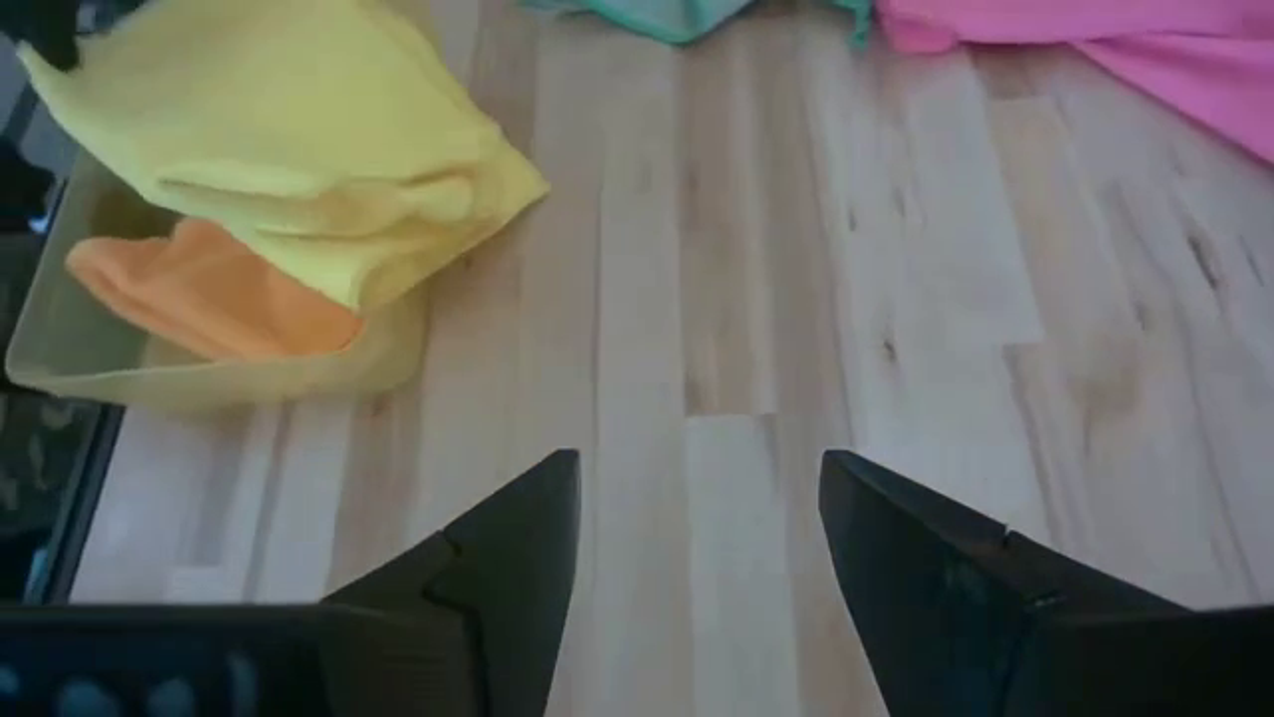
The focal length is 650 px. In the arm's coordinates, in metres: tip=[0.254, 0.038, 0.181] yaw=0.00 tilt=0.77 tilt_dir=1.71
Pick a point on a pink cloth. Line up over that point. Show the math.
Pink cloth: at (1187, 48)
Going straight down, the gripper lands at: (723, 573)
Gap right in the image ≈ 0.255 m
Gap up in the image ≈ 0.261 m
Image right, in the arm's axes = (cos(yaw), sin(yaw)) = (cos(0.00), sin(0.00)) = (1.000, 0.000)
Image up, in the arm's axes = (-sin(yaw), cos(yaw)) = (0.000, 1.000)
Move = gap right * image right + gap up * image up = 0.255 * (1.000, 0.000) + 0.261 * (0.000, 1.000) = (0.255, 0.261) m
New position = tip + move = (0.254, 0.038) + (0.255, 0.261) = (0.509, 0.299) m
Length of the move = sqrt(0.255^2 + 0.261^2) = 0.365 m
Lined up before the move (within 0.02 m)? 0.365 >= 0.02, so no
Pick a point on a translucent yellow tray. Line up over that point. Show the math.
Translucent yellow tray: at (82, 357)
Going straight down, the gripper lands at: (723, 573)
Gap right in the image ≈ -0.326 m
Gap up in the image ≈ 0.105 m
Image right, in the arm's axes = (cos(yaw), sin(yaw)) = (cos(0.00), sin(0.00)) = (1.000, 0.000)
Image up, in the arm's axes = (-sin(yaw), cos(yaw)) = (0.000, 1.000)
Move = gap right * image right + gap up * image up = -0.326 * (1.000, 0.000) + 0.105 * (0.000, 1.000) = (-0.326, 0.105) m
New position = tip + move = (0.254, 0.038) + (-0.326, 0.105) = (-0.072, 0.143) m
Length of the move = sqrt((-0.326)^2 + 0.105^2) = 0.342 m
Lined up before the move (within 0.02 m)? 0.342 >= 0.02, so no
